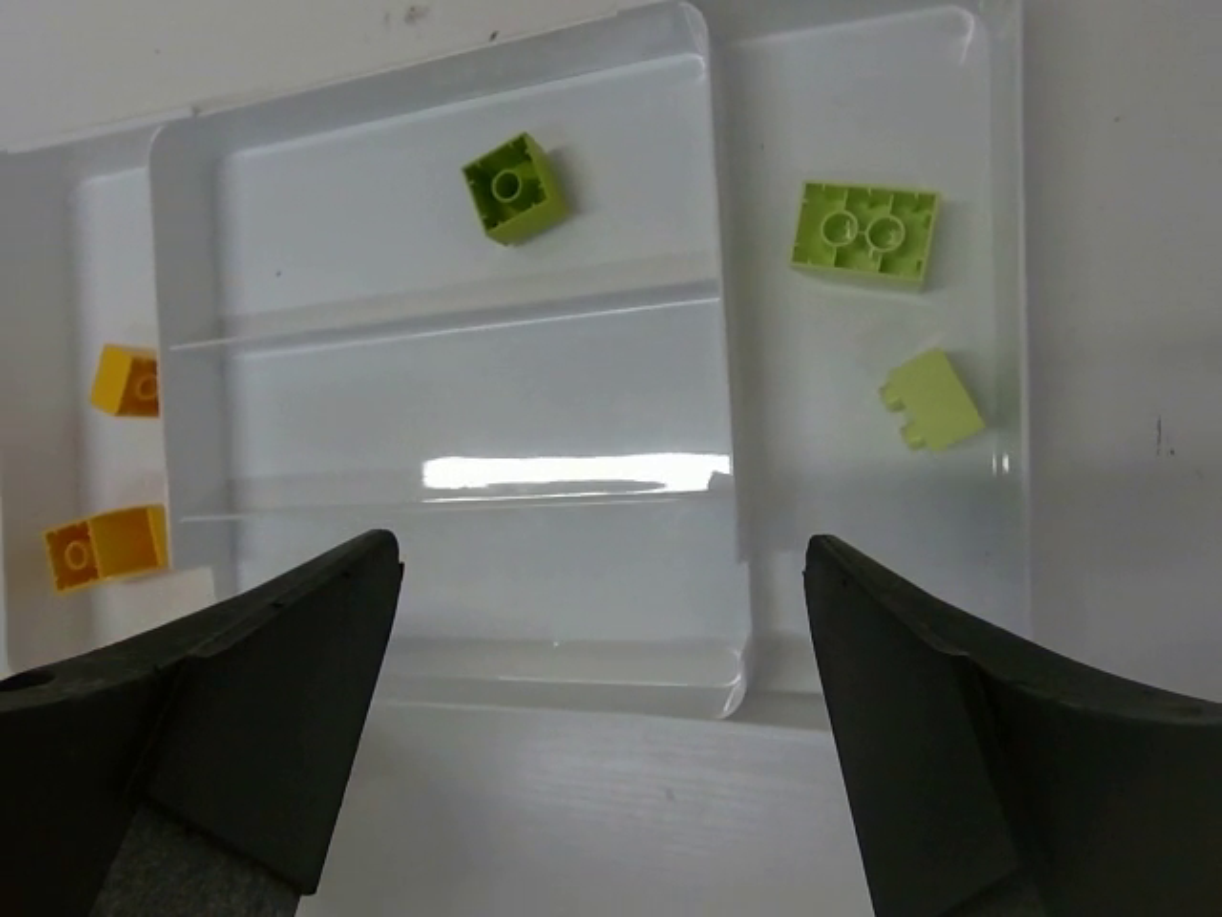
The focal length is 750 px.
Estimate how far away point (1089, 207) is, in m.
0.264
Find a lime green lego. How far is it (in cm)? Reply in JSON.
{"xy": [927, 390], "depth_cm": 25.1}
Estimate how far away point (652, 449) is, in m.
0.310
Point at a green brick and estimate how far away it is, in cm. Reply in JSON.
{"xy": [510, 180], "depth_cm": 30.9}
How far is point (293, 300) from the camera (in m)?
0.361
